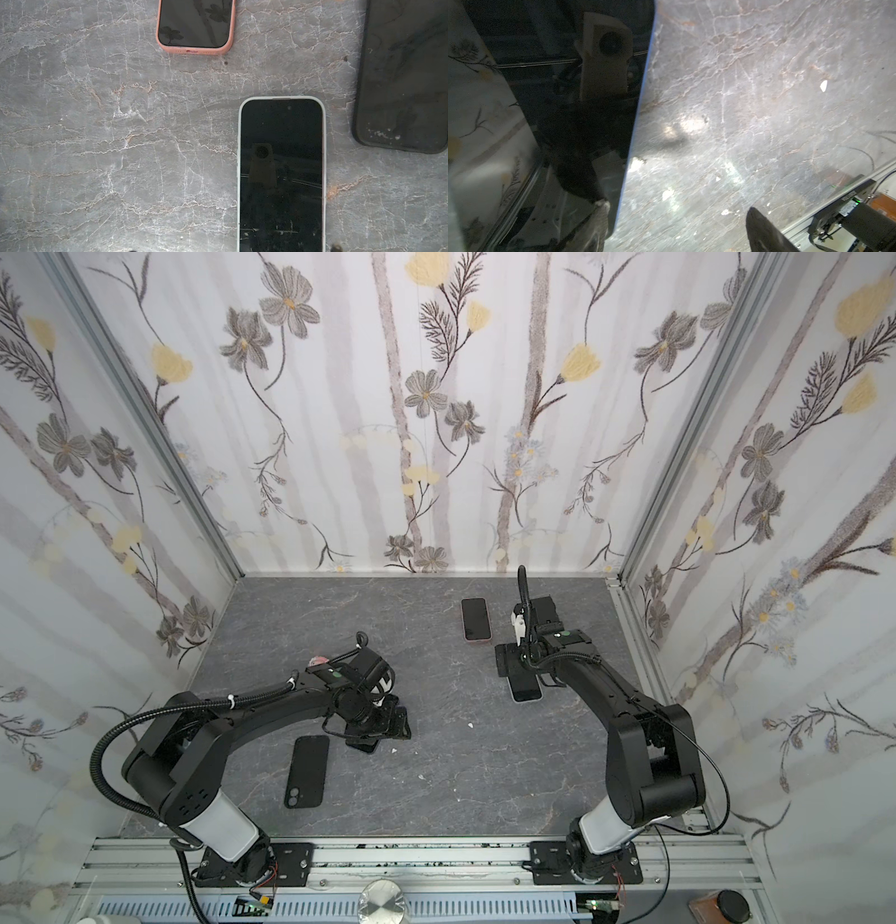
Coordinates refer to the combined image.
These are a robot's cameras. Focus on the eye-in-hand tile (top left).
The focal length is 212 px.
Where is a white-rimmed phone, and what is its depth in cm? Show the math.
Location: (281, 190)
Edge pixels: (237, 190), (324, 190)
Apparent span = 324 − 237 = 87 px
Physical span ≈ 7.4 cm
Depth = focal length × physical span ÷ apparent span = 212 × 7.4 ÷ 87 = 18.0 cm
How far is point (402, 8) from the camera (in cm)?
17.9
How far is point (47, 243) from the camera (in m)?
0.215
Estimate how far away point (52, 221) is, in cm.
21.5
